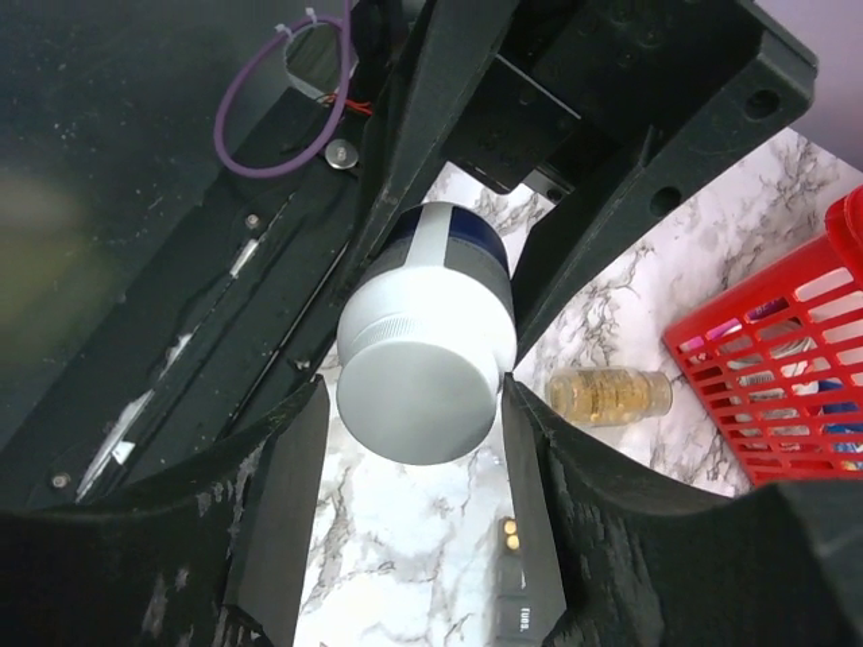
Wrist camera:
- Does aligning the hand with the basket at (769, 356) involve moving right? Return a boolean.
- True
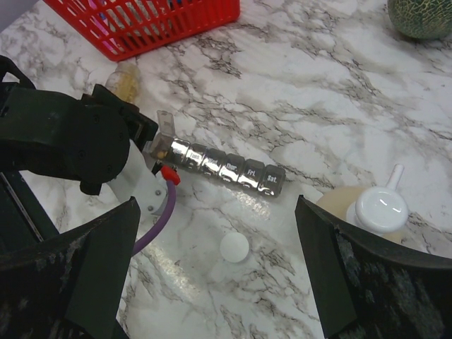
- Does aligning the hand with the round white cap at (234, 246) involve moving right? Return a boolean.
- True
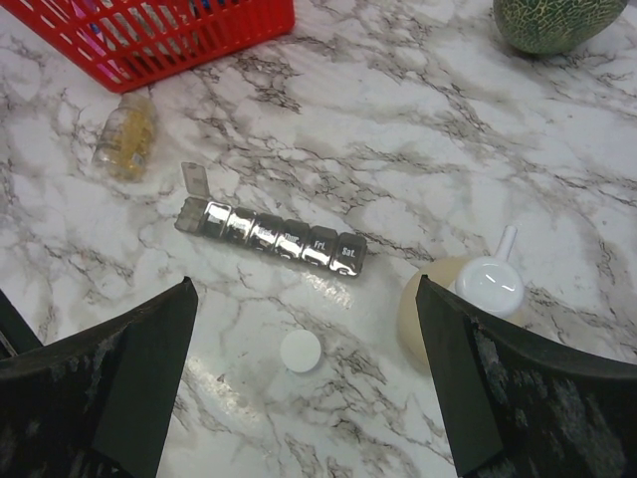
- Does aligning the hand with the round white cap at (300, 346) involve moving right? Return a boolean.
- False
